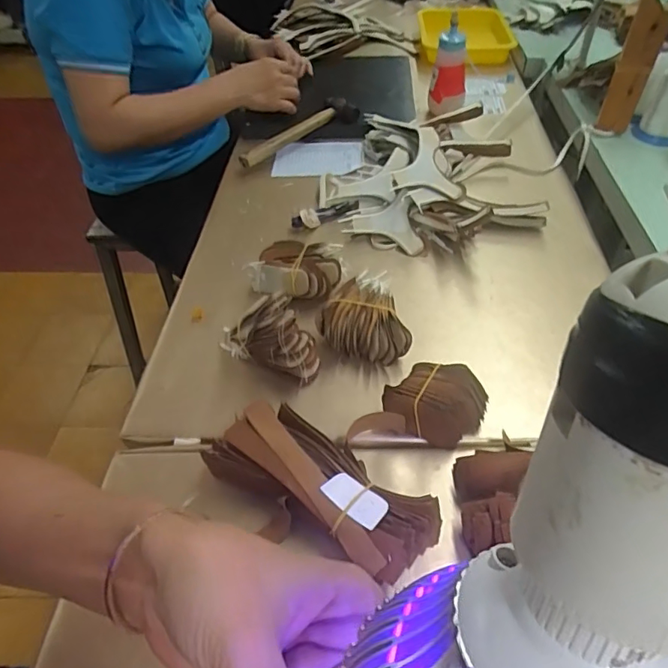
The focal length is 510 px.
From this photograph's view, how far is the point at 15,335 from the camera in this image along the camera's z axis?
1565 mm

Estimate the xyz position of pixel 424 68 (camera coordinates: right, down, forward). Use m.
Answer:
(0.185, -0.538, 0.998)

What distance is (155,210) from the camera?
959 mm

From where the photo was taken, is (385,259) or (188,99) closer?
(385,259)

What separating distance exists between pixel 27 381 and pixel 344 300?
1.340 m

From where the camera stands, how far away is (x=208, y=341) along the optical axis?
0.560 meters

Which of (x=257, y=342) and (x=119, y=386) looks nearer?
(x=257, y=342)

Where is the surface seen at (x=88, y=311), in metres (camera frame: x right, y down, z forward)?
(-0.731, -0.069, 1.568)

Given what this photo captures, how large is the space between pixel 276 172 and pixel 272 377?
1.312 feet

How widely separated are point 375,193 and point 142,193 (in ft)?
1.578

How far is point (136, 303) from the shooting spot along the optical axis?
5.478 ft

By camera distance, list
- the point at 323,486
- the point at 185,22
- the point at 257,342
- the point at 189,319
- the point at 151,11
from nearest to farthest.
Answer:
the point at 323,486, the point at 257,342, the point at 189,319, the point at 151,11, the point at 185,22

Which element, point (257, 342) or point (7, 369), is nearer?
point (257, 342)

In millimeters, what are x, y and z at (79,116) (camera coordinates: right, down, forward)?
(-392, -338, 803)

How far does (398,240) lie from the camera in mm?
641

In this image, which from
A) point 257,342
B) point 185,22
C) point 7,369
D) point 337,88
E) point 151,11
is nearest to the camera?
point 257,342

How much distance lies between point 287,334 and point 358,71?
73.6 cm

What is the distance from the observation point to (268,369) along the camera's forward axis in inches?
20.19

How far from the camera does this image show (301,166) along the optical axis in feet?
2.607

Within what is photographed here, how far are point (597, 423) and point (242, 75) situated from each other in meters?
0.826

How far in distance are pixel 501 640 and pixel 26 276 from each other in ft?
5.962

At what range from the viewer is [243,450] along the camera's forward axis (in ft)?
1.387

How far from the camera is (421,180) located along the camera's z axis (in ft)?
2.145
